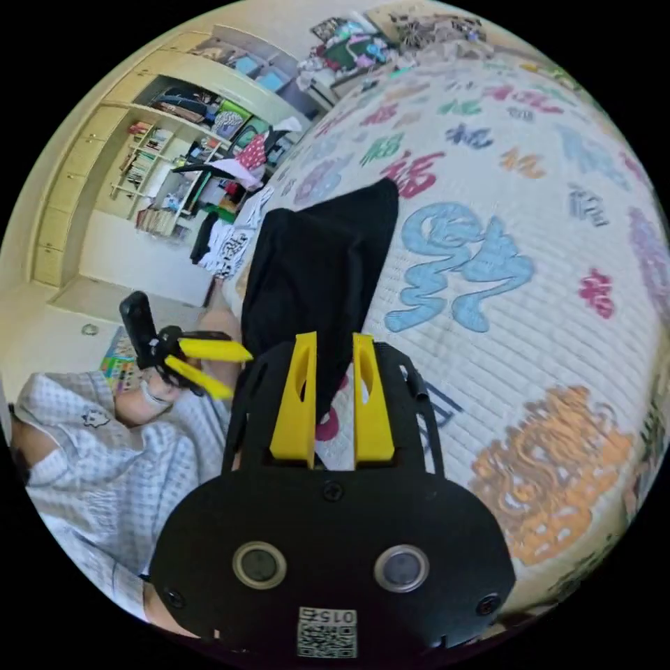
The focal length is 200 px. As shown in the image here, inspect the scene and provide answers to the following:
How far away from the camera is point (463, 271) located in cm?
17.2

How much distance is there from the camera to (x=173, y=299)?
2243 mm

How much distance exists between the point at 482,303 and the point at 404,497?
186 mm

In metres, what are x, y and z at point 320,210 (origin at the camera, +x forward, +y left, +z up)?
(0.344, 0.032, 0.258)

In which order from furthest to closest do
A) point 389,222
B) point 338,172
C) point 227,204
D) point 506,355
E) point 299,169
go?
point 227,204 > point 299,169 > point 338,172 > point 389,222 > point 506,355

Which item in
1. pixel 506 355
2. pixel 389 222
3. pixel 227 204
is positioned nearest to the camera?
pixel 506 355

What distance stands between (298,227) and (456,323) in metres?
0.340

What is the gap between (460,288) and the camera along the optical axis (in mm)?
173

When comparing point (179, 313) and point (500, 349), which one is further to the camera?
point (179, 313)

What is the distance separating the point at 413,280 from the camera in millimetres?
208

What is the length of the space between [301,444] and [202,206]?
2.722m

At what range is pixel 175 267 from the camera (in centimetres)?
200.2

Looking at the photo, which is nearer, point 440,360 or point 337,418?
point 440,360

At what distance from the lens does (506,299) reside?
142 mm

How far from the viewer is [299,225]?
0.352m

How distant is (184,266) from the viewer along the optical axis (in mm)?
2079

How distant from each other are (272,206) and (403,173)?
0.482 m

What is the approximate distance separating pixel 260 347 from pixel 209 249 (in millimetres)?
454

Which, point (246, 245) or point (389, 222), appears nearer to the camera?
point (389, 222)

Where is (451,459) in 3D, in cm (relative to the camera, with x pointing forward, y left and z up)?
(14.8, -10.9, -11.4)

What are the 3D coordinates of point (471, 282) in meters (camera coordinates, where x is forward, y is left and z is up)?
(0.166, -0.136, 0.058)

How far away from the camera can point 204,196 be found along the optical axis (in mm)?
1606

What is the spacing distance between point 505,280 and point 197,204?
272.6 cm
